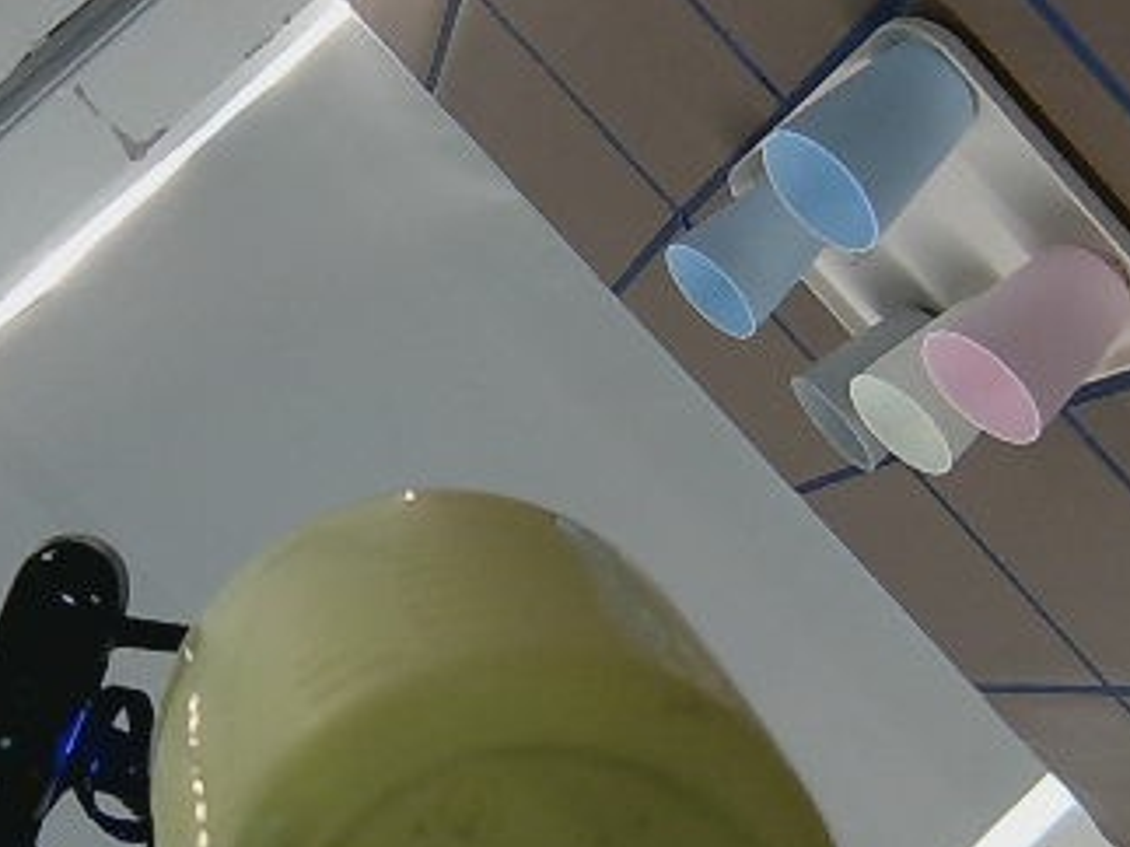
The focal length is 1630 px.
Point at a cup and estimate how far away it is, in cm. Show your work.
Position in the image: (1023, 344)
Endpoints: (991, 292), (1083, 383)
Size in pixels = sqrt((1083 - 991)^2 + (383 - 292)^2) = 129 px
True size: about 6.5 cm
Distance = focal length * true size / size in pixels = 1630 * 6.5 / 129 = 82.1 cm
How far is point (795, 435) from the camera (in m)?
1.35
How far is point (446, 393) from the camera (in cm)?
265.0
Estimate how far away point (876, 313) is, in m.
1.06
